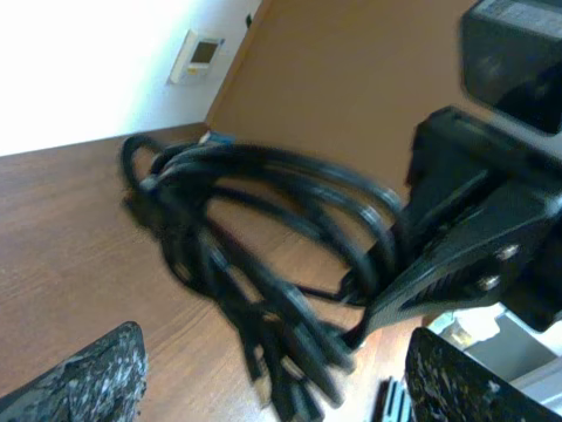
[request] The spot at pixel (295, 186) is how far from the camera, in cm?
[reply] 11.9
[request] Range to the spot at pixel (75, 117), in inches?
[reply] 27.5
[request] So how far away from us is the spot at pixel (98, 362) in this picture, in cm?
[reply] 7.4
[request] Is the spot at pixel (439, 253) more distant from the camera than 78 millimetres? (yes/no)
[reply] Yes.
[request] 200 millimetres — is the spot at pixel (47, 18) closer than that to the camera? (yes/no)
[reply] No.
